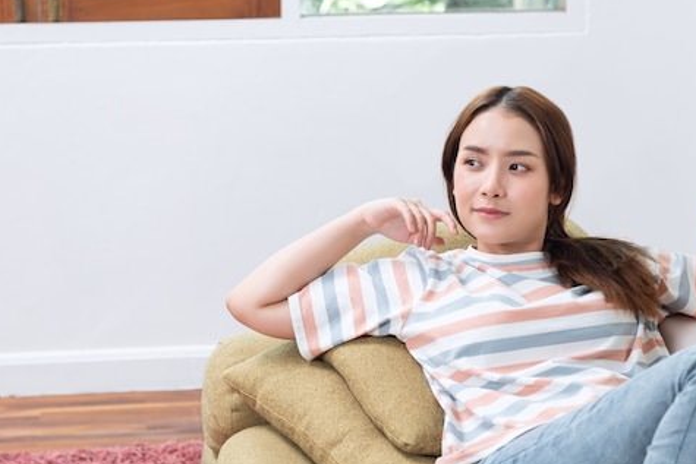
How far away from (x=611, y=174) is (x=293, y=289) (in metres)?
1.83

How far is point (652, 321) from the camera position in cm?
184

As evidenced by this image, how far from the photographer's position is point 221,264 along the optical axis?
3465mm

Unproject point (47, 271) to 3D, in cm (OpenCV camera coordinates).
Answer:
(-80, 11, 341)

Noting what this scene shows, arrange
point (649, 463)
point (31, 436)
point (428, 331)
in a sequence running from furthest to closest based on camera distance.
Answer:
point (31, 436) > point (428, 331) > point (649, 463)

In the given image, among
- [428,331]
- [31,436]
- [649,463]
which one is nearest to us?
[649,463]

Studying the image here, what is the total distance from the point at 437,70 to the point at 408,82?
8cm

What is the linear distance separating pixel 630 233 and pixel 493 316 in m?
1.88

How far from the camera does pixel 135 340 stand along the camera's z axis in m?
3.48

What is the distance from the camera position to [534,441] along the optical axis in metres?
1.59

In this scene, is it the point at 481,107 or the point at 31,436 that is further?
the point at 31,436

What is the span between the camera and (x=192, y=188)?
11.2ft

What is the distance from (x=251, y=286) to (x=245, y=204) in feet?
5.10

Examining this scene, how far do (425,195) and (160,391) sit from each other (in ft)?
2.92

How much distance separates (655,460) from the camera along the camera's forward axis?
55.6 inches

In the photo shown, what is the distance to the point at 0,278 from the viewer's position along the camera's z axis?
341cm

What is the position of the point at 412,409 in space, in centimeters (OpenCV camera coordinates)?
(9, 24, 173)

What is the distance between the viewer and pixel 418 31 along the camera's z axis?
3.45m

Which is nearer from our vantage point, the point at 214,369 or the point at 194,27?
the point at 214,369

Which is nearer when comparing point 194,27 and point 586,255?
point 586,255

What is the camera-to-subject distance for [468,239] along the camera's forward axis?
6.72 feet

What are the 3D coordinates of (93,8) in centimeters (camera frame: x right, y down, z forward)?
(-67, -59, 339)

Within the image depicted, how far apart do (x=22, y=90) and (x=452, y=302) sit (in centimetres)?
188
